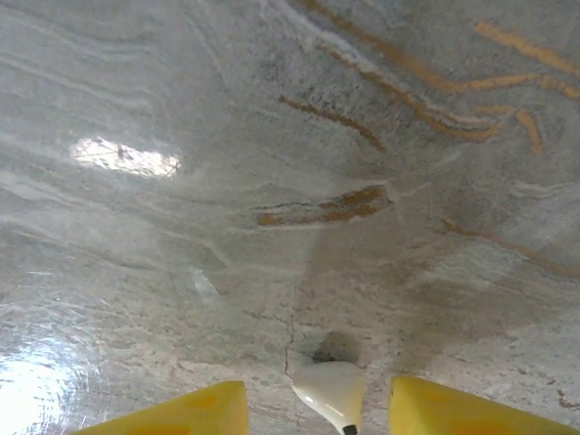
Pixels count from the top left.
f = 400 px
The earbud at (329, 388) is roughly 0.6 inches across.
